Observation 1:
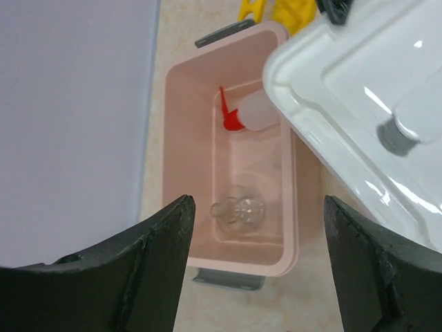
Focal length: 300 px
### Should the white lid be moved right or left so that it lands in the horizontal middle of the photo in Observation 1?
Left

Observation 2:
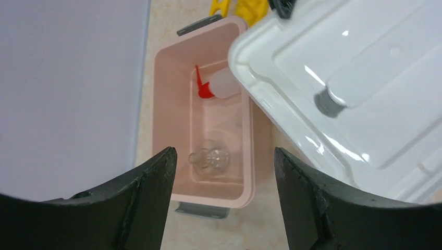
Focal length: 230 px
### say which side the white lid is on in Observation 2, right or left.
Right

